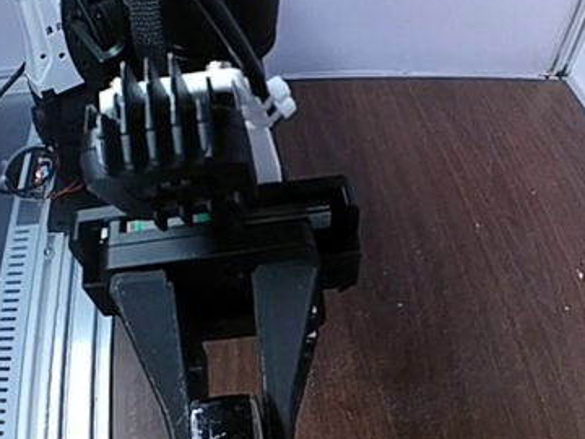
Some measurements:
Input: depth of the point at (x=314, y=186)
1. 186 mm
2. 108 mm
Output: 1.
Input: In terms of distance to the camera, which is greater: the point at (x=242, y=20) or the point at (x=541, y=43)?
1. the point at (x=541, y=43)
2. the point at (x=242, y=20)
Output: 1.
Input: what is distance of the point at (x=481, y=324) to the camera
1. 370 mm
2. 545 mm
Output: 2.
